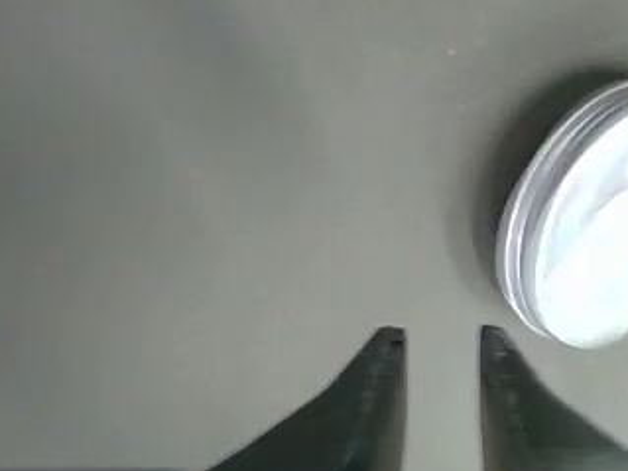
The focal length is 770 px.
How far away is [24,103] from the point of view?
0.175m

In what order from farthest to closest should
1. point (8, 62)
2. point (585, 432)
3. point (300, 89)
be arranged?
point (300, 89), point (8, 62), point (585, 432)

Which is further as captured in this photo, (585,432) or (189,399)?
(189,399)

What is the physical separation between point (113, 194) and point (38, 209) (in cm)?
1.6

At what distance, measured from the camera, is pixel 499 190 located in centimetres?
22.7

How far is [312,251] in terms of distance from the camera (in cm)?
21.5

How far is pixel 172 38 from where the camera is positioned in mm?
179

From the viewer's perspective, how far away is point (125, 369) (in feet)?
0.695

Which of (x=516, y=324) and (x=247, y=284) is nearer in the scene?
(x=247, y=284)

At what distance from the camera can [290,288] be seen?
21.8 centimetres

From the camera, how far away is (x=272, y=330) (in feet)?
0.728

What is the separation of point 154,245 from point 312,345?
57mm

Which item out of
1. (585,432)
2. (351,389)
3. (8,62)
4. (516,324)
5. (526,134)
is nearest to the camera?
(585,432)

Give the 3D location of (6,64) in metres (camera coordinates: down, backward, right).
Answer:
(-0.035, -0.171, -0.063)

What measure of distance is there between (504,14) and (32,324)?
0.471ft

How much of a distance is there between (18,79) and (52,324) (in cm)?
6.1

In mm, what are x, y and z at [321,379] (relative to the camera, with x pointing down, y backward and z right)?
(44, -236, 3)

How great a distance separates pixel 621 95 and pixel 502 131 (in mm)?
38

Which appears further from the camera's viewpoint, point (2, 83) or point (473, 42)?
point (473, 42)

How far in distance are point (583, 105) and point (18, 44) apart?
147 mm

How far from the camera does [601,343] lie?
251 mm

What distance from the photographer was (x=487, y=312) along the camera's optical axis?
0.247m

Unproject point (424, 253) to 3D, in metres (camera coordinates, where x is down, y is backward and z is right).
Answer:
(0.005, -0.228, 0.033)
